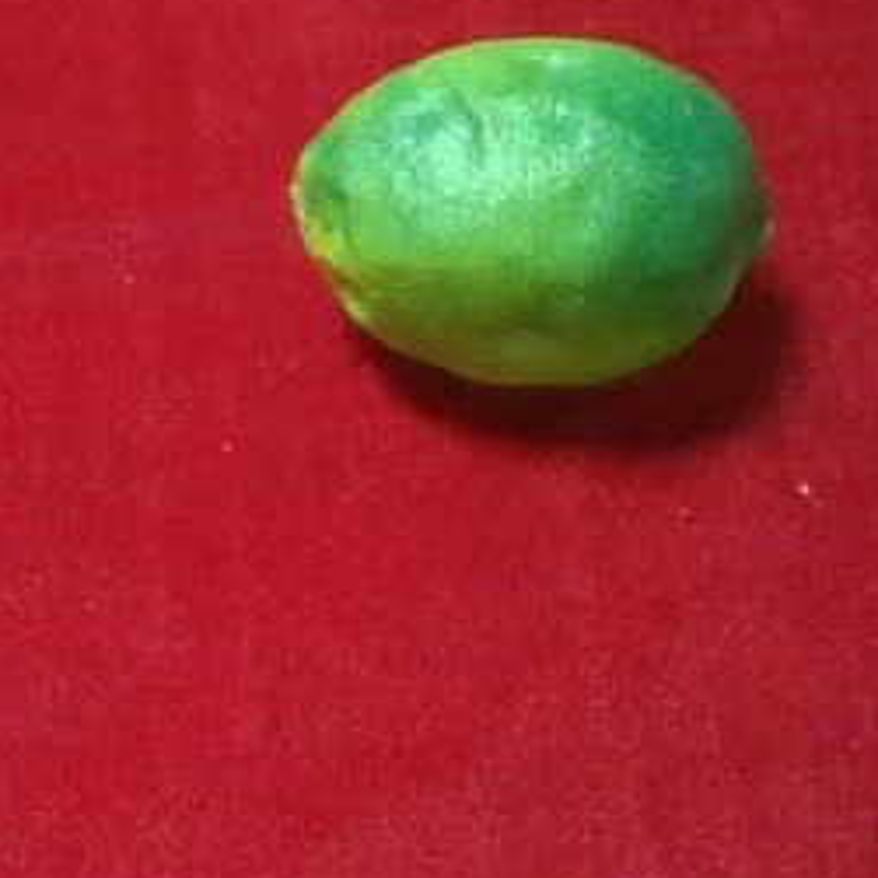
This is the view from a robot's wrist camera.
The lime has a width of 8.3 cm.
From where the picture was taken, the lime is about 35.7 cm away.
